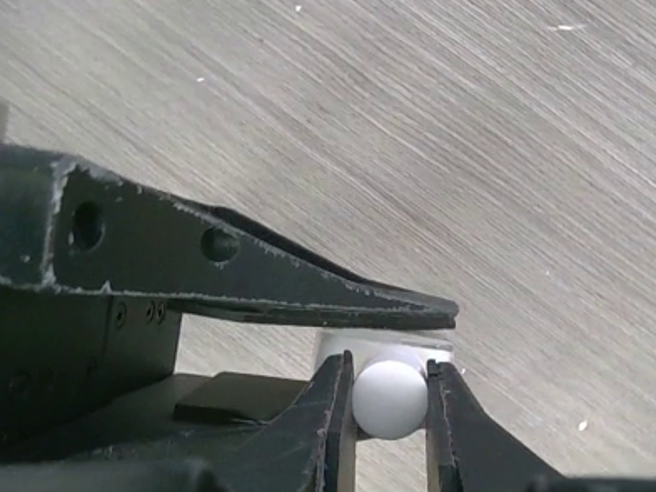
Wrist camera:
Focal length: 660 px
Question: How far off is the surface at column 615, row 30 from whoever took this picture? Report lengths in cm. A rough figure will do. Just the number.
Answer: 38

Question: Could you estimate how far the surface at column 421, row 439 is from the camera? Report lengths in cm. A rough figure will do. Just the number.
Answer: 39

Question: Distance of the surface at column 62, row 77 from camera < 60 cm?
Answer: Yes.

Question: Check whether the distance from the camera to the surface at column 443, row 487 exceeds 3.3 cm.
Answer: Yes.

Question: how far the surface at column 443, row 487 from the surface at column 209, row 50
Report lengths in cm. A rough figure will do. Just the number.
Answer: 38

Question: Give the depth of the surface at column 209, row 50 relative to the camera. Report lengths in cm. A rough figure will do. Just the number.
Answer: 42

